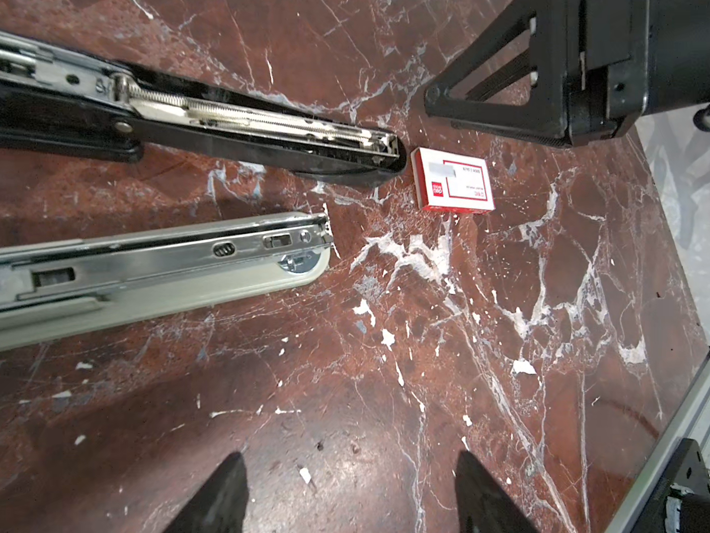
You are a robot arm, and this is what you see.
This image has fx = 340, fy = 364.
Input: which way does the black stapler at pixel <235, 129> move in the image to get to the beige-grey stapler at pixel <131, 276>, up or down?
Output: down
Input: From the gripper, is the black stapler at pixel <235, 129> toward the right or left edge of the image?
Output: left
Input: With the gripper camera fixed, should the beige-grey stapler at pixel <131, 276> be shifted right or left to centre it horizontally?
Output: right
